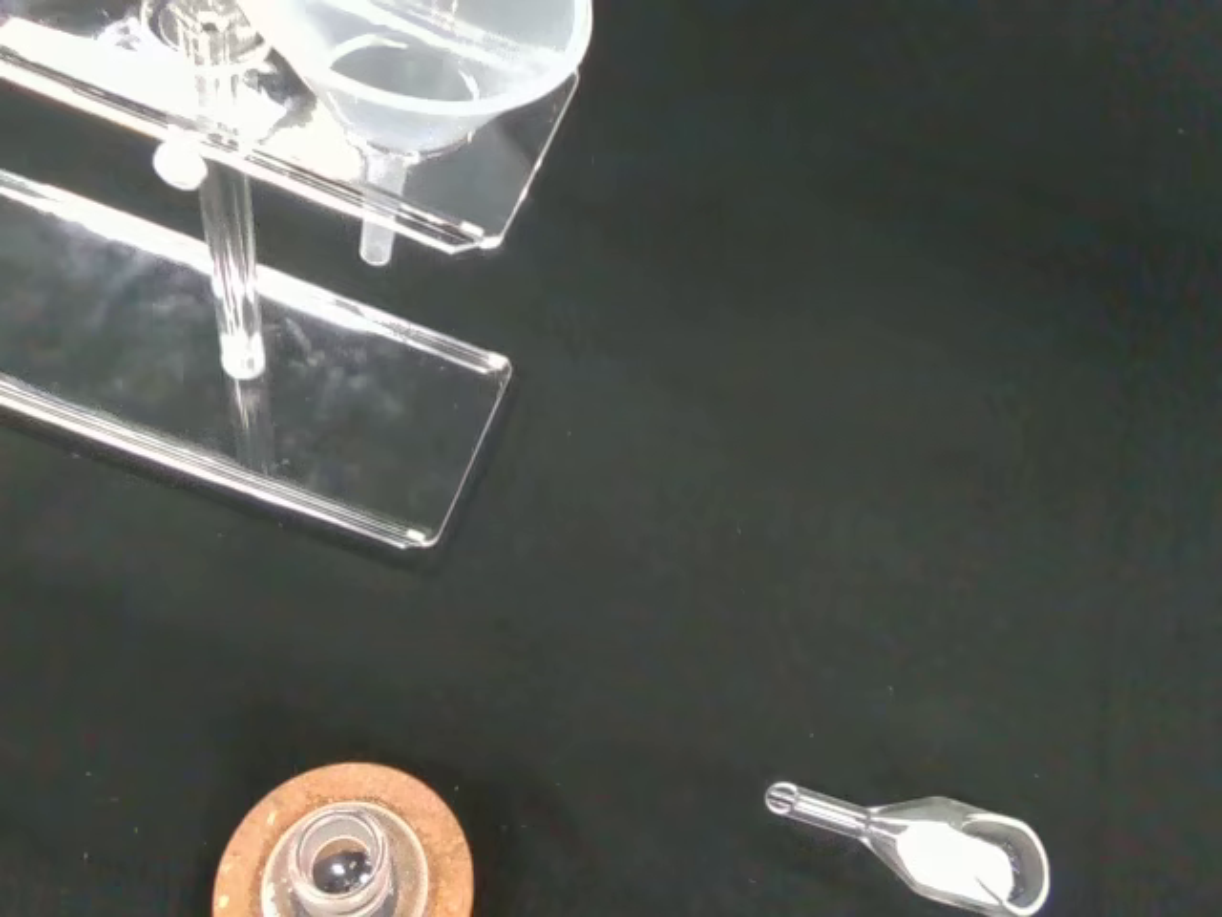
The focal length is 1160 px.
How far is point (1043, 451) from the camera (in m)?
0.539
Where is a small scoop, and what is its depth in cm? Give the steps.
Pixel: (969, 858)
Edges: (769, 794), (1049, 883)
Apparent size = √((1049 - 769)² + (883 - 794)²) = 294 px
True size ≈ 10.4 cm
Depth = focal length × true size / apparent size = 1160 × 10.4 / 294 = 41.0 cm
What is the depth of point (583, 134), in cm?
57.7
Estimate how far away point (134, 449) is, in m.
0.449
